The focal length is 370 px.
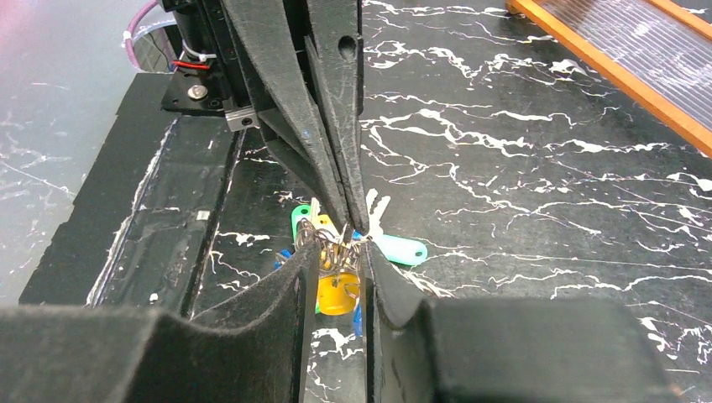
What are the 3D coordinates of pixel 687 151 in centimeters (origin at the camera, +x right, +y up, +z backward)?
(33.5, 5.4, -36.4)

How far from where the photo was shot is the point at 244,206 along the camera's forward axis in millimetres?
312

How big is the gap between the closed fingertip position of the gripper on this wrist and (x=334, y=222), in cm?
1.7

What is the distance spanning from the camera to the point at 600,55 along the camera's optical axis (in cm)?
40.1

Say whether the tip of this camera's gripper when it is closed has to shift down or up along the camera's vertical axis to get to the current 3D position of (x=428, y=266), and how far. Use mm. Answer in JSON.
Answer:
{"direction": "down", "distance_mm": 31}

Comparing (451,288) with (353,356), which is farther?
(451,288)

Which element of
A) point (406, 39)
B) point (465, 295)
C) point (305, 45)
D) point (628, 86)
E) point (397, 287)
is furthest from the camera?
point (406, 39)

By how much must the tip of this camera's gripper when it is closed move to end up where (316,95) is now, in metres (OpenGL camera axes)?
(-0.010, 0.065, -0.009)

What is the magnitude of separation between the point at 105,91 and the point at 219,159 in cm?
16.1

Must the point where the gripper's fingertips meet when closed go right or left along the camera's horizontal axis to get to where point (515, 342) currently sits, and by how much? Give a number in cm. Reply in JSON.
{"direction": "right", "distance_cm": 2.2}

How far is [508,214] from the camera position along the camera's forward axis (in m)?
0.317

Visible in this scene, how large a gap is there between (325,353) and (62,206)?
0.837ft

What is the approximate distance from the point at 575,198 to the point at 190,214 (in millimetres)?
342

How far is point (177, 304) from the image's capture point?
269 millimetres

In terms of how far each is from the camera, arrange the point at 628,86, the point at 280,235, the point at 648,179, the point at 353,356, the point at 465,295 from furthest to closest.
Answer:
the point at 628,86 → the point at 648,179 → the point at 280,235 → the point at 465,295 → the point at 353,356

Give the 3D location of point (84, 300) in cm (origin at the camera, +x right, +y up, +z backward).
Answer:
(-20.0, -7.0, -26.5)

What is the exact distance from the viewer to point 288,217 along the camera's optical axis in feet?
1.010

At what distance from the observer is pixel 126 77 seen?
39.1cm

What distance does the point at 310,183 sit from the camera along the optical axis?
7.19 inches

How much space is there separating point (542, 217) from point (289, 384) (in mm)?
289

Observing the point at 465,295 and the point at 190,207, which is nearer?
the point at 465,295

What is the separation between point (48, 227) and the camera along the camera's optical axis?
294 millimetres

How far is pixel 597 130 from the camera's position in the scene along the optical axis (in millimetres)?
375

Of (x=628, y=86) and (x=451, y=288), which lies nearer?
(x=451, y=288)

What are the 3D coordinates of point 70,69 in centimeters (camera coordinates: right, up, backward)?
(-31.5, 14.9, -39.5)

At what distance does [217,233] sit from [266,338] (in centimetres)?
24.8

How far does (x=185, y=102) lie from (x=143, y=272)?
17.8cm
